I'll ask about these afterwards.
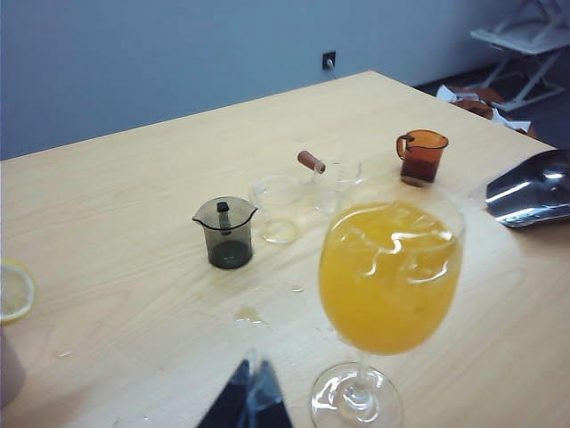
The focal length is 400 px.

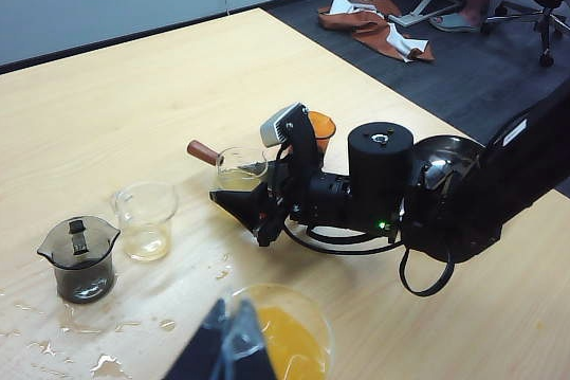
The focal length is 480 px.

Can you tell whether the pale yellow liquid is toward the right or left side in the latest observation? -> left
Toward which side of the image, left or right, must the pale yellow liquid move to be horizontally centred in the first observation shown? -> left
